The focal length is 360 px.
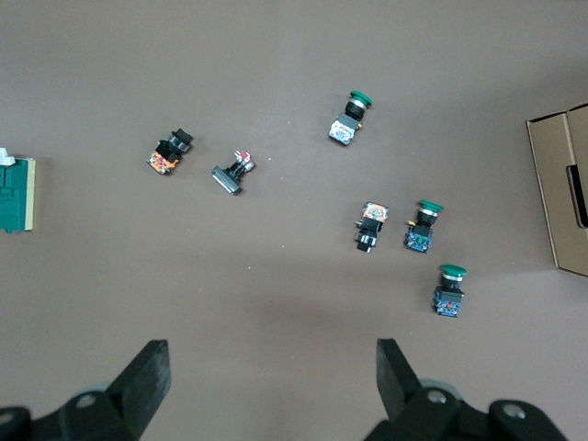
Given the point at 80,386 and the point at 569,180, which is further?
the point at 80,386

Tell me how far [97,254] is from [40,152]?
0.654ft

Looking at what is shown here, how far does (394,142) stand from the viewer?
0.573m

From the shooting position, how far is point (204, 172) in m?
0.593

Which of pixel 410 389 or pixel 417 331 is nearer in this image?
pixel 410 389

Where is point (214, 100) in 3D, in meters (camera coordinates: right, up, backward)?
(-0.134, 0.200, -0.583)

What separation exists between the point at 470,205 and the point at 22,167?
0.736 meters

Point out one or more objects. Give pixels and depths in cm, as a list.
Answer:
- load switch (16, 195): 57.7 cm

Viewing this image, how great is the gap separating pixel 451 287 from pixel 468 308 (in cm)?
5.8

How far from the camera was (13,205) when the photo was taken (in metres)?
0.580

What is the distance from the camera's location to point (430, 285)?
588 millimetres

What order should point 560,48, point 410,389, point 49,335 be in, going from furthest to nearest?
point 49,335, point 560,48, point 410,389

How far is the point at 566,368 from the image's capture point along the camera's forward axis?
587 millimetres

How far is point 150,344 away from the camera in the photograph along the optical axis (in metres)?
0.142

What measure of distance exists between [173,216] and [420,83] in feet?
1.509

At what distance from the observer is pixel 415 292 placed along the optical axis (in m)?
0.590

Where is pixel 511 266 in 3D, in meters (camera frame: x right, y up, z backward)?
(0.353, -0.074, -0.579)

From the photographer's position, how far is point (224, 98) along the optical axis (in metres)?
0.582
